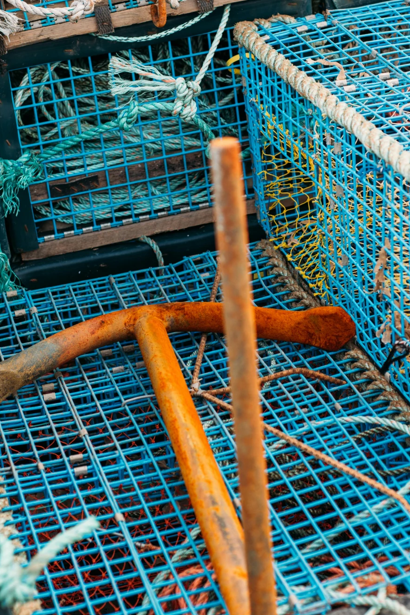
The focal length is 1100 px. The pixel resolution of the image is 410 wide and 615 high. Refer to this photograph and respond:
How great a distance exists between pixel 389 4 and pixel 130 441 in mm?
1312

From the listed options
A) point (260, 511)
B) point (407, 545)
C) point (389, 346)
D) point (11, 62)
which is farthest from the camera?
point (11, 62)

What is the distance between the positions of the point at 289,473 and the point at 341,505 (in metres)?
0.12

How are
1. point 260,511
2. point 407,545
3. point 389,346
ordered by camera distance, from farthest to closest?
1. point 389,346
2. point 407,545
3. point 260,511

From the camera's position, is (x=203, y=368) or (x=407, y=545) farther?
(x=203, y=368)

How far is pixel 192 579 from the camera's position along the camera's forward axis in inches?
72.9

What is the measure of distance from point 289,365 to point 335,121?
1.88 feet

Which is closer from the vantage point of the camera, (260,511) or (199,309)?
(260,511)

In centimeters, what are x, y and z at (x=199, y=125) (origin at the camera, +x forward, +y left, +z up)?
(288, 1, 48)

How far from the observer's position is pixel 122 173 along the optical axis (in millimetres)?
2921

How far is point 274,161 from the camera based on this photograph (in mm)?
2744

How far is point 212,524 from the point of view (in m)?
1.78

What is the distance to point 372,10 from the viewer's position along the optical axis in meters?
2.71

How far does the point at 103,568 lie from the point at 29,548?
139 mm

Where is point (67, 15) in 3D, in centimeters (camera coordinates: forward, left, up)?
(254, 32, 68)

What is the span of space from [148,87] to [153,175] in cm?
32

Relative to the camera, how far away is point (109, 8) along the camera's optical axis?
264 centimetres

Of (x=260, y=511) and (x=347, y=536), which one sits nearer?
(x=260, y=511)

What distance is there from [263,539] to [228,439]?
921 mm

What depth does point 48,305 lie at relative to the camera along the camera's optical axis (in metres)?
2.78

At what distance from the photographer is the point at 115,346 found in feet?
8.48

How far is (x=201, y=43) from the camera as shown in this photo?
9.36 feet

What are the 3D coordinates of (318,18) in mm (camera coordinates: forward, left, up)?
(2715, -286, 726)
